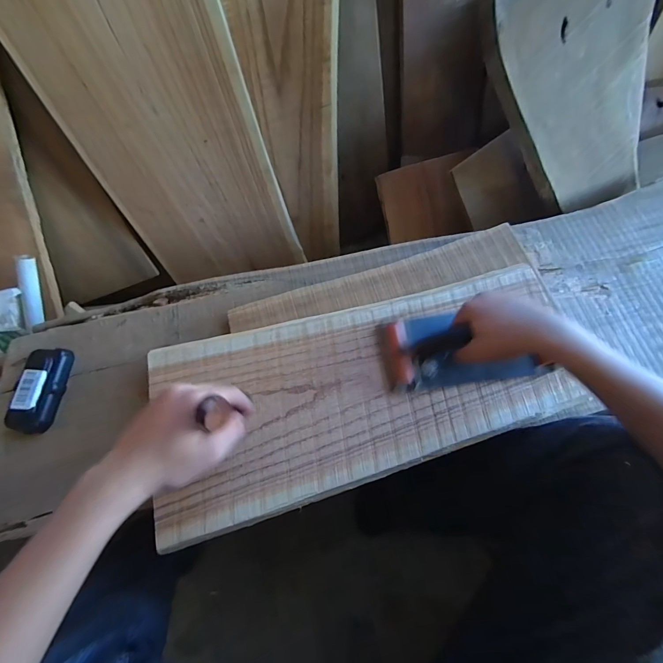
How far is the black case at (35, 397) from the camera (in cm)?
42.8
